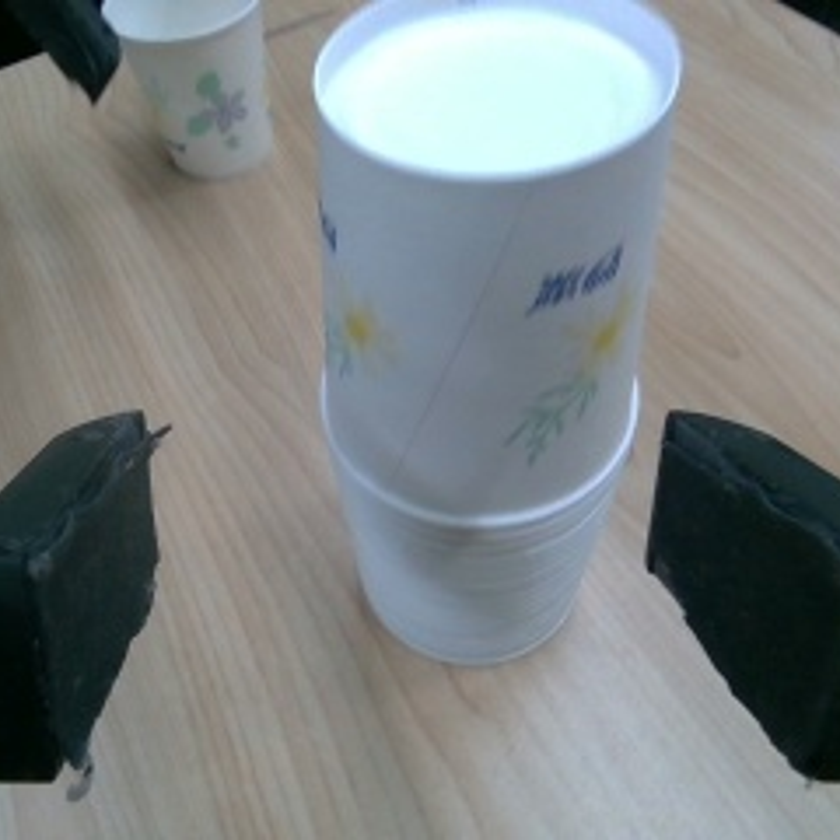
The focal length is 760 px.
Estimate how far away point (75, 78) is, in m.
0.245
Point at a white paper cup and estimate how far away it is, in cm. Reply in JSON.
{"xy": [470, 582], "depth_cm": 18.3}
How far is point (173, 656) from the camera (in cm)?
25.2
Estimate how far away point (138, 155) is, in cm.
40.8
